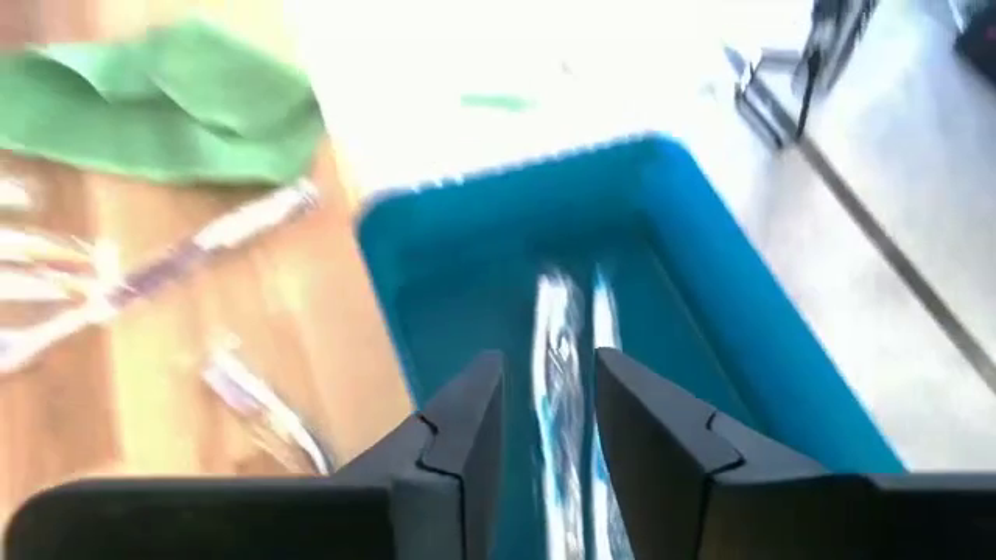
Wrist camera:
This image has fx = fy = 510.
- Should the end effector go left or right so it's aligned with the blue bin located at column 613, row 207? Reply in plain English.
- With the gripper as reference, the blue bin located at column 613, row 207 sits to the right.
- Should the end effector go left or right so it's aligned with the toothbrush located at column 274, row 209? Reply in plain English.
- With the gripper as reference, the toothbrush located at column 274, row 209 sits to the left.
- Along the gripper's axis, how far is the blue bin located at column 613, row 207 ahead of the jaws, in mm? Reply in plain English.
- Along the gripper's pointing direction, the blue bin located at column 613, row 207 lies ahead of the fingertips by 217 millimetres.
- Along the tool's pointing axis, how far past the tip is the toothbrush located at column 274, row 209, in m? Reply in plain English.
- The gripper's remaining advance to be level with the toothbrush located at column 274, row 209 is 0.190 metres.
